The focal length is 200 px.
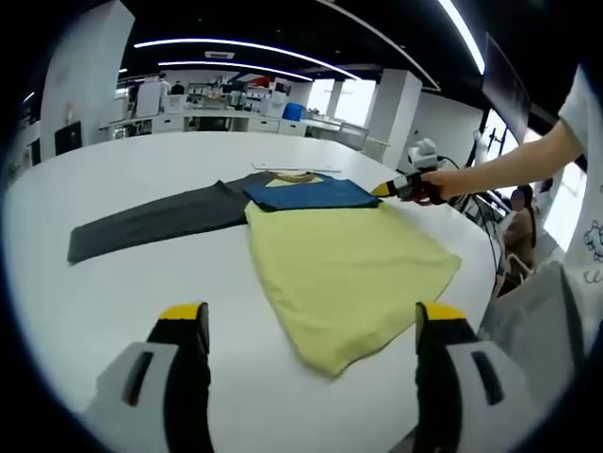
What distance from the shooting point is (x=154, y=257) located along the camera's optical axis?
18.7cm

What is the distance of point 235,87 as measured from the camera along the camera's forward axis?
4516 millimetres

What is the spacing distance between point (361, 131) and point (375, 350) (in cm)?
299.5

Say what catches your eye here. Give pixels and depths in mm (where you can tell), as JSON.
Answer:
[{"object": "brown collar", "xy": [292, 177], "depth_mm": 484}, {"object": "blue sleeve", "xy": [311, 193], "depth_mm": 432}, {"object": "white table", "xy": [85, 311]}, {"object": "dark grey sleeve", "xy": [151, 219], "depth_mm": 239}]

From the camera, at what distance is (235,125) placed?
2.582 metres

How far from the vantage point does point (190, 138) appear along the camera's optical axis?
0.696 metres

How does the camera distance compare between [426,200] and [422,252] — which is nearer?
[422,252]

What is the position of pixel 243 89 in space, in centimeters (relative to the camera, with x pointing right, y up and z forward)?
(-194.9, 384.9, 462.7)

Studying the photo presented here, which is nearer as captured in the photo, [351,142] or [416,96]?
[351,142]

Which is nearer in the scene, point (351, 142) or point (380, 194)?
point (380, 194)

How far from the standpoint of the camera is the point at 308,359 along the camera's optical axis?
0.145 meters

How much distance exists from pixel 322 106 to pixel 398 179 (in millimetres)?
6981

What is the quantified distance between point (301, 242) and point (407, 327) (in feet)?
0.615

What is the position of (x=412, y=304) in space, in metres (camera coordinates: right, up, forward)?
(0.137, -0.111, 0.225)

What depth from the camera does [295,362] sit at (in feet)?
0.463

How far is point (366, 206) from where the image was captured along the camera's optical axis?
45.1 cm

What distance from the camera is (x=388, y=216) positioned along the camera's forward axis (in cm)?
44.1

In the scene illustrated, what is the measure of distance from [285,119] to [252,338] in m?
2.720
